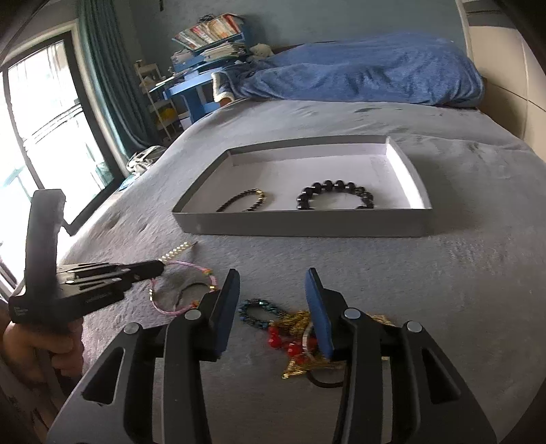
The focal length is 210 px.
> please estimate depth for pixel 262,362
Approx. 12.9 centimeters
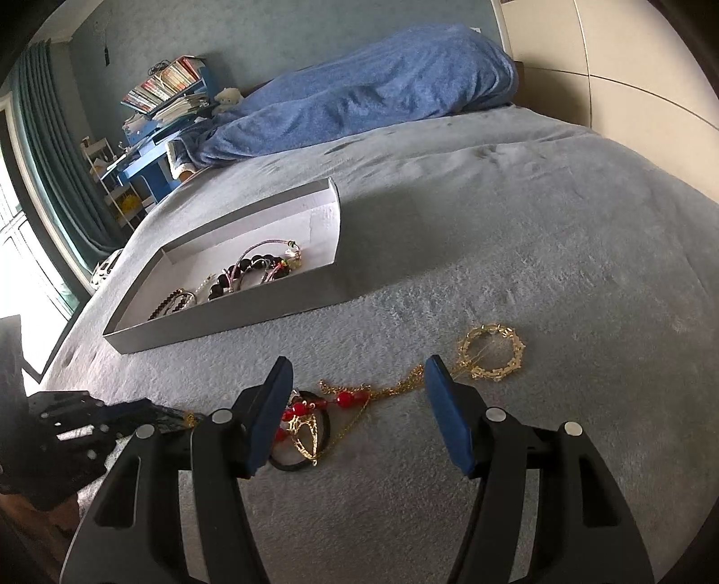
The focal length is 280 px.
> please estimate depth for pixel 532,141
Approx. 39.1 centimeters
